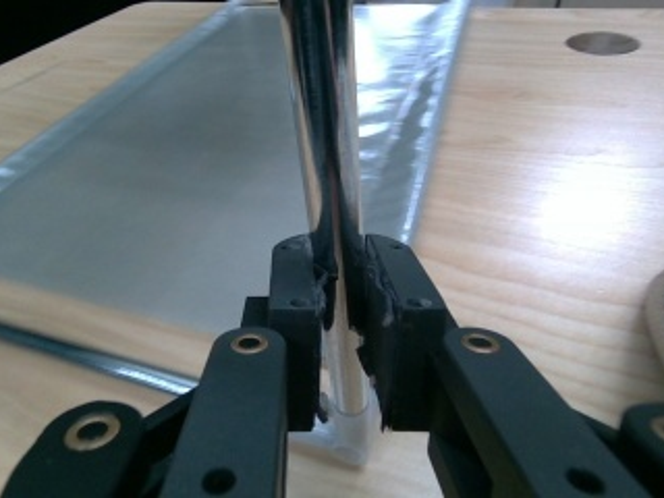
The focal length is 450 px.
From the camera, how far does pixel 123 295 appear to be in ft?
0.650

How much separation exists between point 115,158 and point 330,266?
25.5 cm

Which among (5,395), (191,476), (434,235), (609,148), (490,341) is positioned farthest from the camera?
(609,148)

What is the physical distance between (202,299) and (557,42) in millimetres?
346

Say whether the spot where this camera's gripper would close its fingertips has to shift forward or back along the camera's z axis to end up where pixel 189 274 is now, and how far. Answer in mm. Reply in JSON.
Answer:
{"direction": "forward", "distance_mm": 92}

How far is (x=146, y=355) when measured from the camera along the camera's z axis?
173 millimetres

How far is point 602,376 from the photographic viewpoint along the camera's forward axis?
15.6cm

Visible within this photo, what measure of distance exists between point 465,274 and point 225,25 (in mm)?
418

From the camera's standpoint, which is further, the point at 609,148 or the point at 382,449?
the point at 609,148

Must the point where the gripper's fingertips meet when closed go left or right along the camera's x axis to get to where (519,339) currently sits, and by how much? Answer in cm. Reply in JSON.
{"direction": "right", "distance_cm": 6.7}

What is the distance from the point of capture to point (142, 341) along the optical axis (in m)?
0.179

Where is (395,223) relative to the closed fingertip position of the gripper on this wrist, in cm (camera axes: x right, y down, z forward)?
(2.9, -1.9, 10.8)

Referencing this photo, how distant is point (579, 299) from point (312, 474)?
0.121 m

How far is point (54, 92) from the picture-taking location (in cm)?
38.4

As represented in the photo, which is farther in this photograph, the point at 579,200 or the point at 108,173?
the point at 108,173

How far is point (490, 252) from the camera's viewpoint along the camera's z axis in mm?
201

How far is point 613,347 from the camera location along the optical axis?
0.163m

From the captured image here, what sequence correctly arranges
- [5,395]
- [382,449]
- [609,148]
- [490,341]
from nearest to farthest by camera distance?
1. [490,341]
2. [382,449]
3. [5,395]
4. [609,148]

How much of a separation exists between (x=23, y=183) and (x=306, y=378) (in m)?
0.286

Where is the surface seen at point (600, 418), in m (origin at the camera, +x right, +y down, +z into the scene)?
(0.079, 0.050, 0.139)

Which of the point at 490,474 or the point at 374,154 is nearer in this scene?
the point at 490,474

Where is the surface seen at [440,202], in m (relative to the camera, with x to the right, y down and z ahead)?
(0.054, -0.023, 0.230)

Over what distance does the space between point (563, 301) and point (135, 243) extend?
7.68 inches

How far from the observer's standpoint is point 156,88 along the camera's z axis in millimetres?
369

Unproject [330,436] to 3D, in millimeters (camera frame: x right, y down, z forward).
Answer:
(-1, 57, 138)

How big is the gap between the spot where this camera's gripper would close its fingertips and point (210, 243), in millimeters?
123

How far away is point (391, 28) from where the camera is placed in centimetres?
42.7
